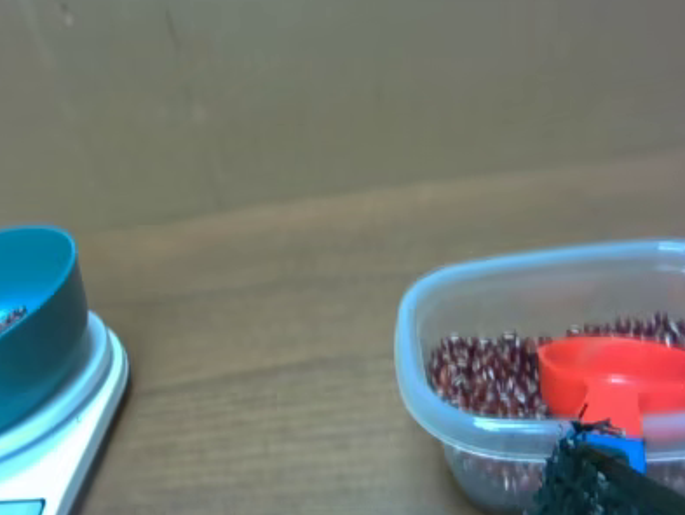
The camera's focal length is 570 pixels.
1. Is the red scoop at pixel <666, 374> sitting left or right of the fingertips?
right
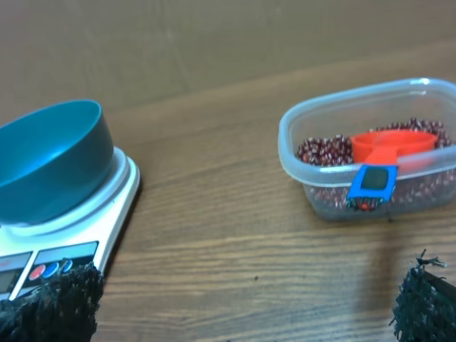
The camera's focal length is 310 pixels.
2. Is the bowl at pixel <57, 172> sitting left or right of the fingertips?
left
